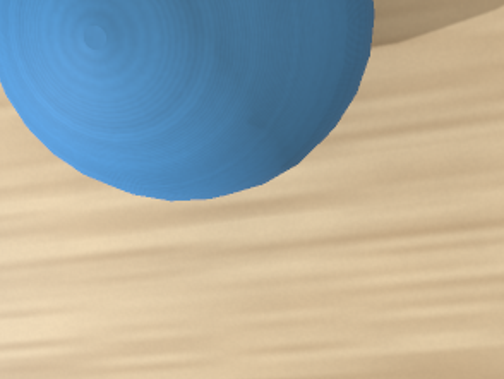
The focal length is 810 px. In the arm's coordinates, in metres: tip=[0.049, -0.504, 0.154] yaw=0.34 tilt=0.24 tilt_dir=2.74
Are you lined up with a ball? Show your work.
Ball: pixel (179, 9)
Where the gripper would land: (432, 194)
Gap right in the image ≈ -0.025 m
Gap up in the image ≈ 0.041 m
Image right, in the arm's axes = (cos(yaw), sin(yaw)) = (cos(0.34), sin(0.34)) = (0.943, 0.333)
Image up, in the arm's axes = (-sin(yaw), cos(yaw)) = (-0.333, 0.943)
Move = gap right × image right + gap up × image up = -0.025 × (0.943, 0.333) + 0.041 × (-0.333, 0.943) = (-0.037, 0.030) m
New position = tip + move = (0.049, -0.504) + (-0.037, 0.030) = (0.012, -0.474) m
Distance to move = √((-0.037)² + 0.030²) = 0.048 m
Lined up (within 0.02 m)? 0.048 ≥ 0.02, so no
